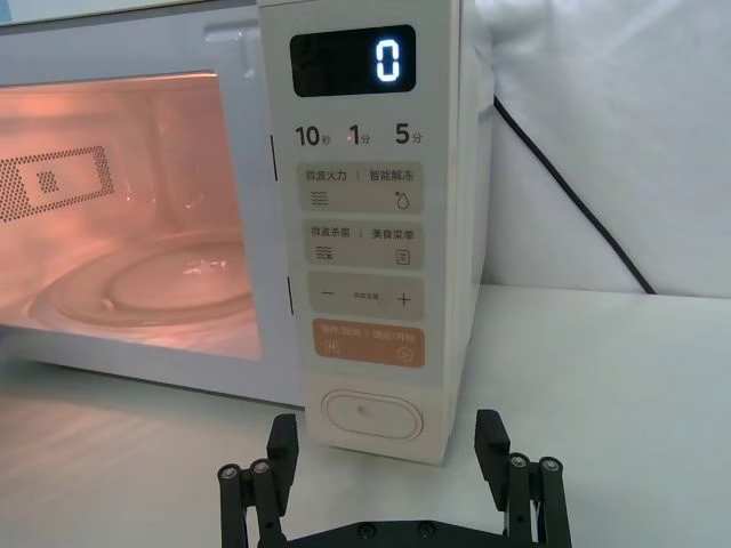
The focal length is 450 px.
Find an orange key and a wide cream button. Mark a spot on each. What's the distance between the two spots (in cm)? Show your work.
Orange key: pixel (368, 344), depth: about 23.0 cm
Wide cream button: pixel (371, 414), depth: about 24.8 cm
Offset across the image: about 4.2 cm
Depth offset = 24.8 - 23.0 = 1.8 cm
Distance = sqrt(offset across the image^2 + depth offset^2) = sqrt(4.2^2 + 1.8^2) = 4.6 cm
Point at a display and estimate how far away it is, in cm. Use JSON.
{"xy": [387, 59], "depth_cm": 17.6}
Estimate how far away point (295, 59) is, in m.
0.187
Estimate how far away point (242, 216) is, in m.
0.224
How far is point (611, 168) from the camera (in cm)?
42.9
